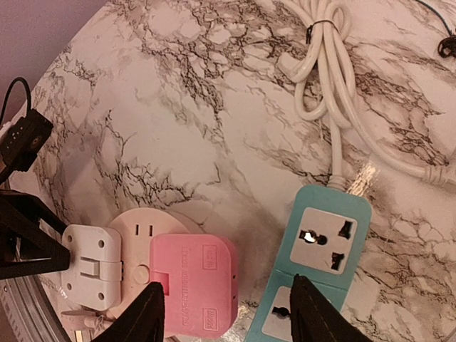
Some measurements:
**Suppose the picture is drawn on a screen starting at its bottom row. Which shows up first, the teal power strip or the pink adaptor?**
the pink adaptor

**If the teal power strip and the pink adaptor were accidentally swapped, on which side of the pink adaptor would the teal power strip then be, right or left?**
left

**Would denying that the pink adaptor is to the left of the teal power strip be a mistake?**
yes

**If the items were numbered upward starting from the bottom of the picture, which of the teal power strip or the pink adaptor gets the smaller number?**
the pink adaptor

